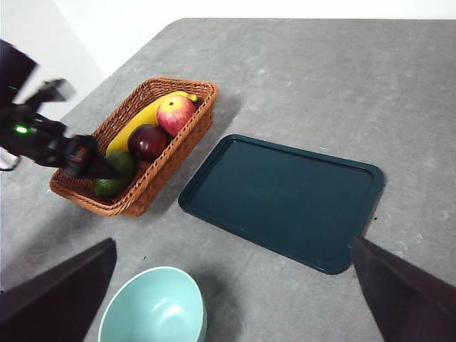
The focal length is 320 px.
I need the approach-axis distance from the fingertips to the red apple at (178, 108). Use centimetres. ~43.6 centimetres.
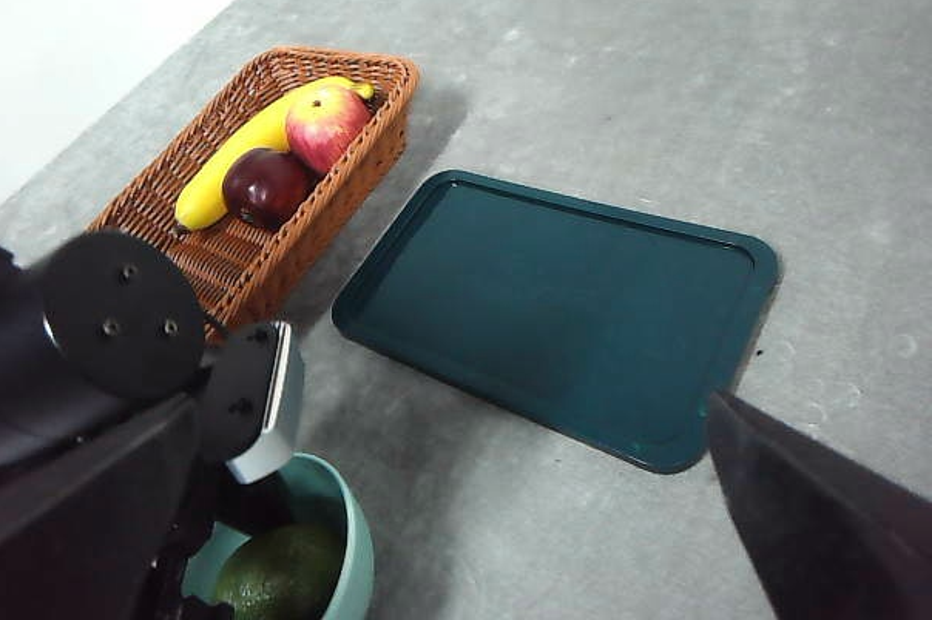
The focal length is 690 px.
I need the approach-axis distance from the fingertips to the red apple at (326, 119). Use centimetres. ~43.3 centimetres.
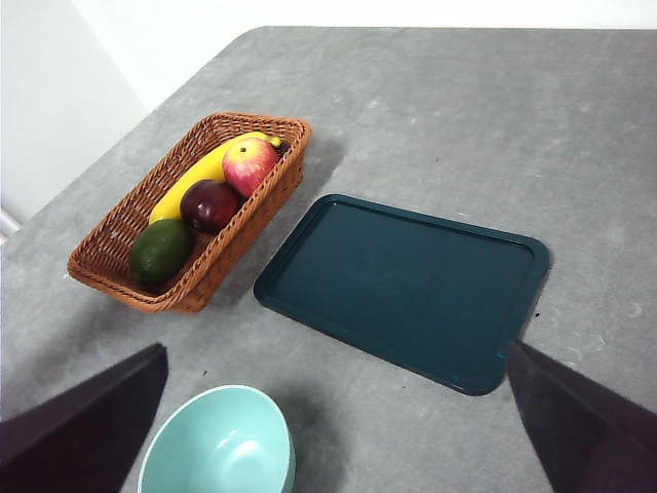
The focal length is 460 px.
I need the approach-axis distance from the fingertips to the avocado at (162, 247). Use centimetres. ~37.1 centimetres.
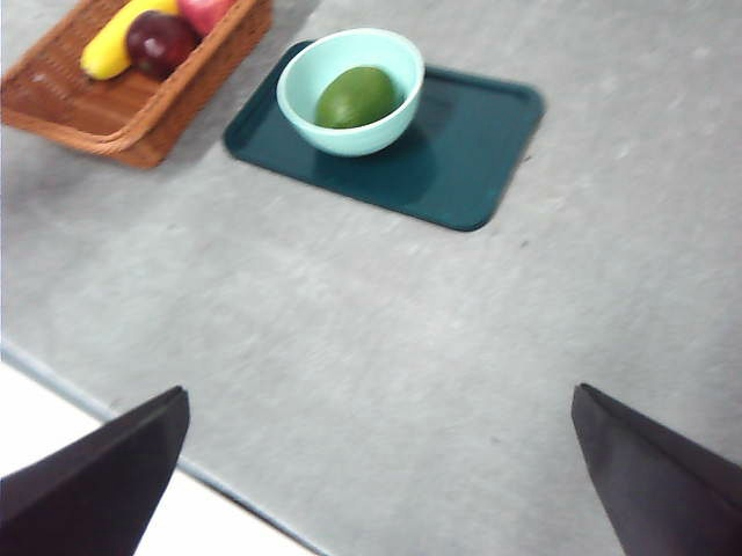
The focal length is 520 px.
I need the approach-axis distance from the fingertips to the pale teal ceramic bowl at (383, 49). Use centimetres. ~39.0 centimetres.
